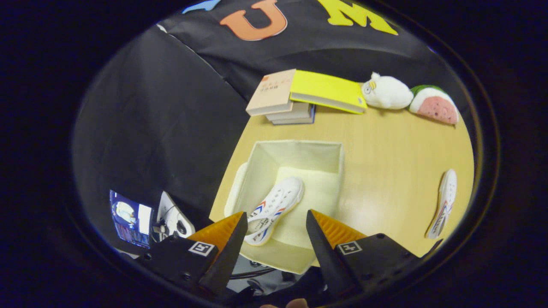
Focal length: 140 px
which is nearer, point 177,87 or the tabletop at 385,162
the tabletop at 385,162

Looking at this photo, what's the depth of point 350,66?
42.4 cm

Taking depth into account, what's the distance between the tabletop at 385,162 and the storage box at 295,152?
25.9 cm

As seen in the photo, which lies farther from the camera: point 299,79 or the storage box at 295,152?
point 299,79

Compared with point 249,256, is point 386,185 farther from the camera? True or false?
true

